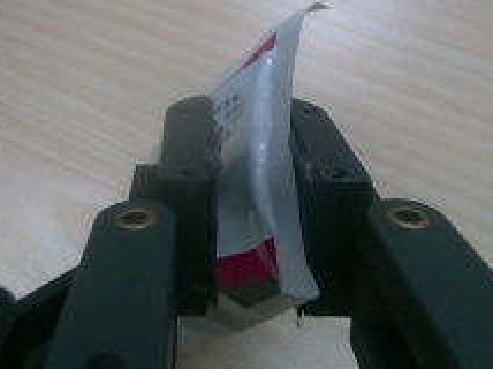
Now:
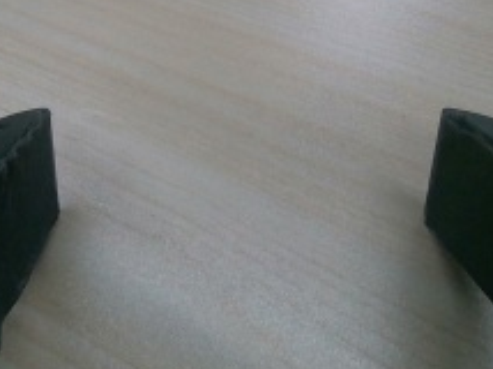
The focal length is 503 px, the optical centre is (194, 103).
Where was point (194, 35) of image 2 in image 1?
out of view
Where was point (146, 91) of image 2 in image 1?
out of view
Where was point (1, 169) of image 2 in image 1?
on the gripper
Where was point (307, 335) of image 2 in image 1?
out of view
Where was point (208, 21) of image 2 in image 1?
out of view
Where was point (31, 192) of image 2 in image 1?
on the gripper
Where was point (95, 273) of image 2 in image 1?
out of view
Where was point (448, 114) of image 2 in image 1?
on the gripper
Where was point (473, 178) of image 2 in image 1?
on the gripper
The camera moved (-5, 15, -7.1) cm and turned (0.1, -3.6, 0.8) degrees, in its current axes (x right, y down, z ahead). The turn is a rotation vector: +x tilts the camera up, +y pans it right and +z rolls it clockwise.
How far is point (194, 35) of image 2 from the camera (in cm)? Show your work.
Match in image 1: out of view, so can't triangulate
Depth ≈ 13.7 cm
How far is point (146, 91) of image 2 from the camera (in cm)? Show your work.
Match in image 1: out of view, so can't triangulate
Depth ≈ 12.5 cm
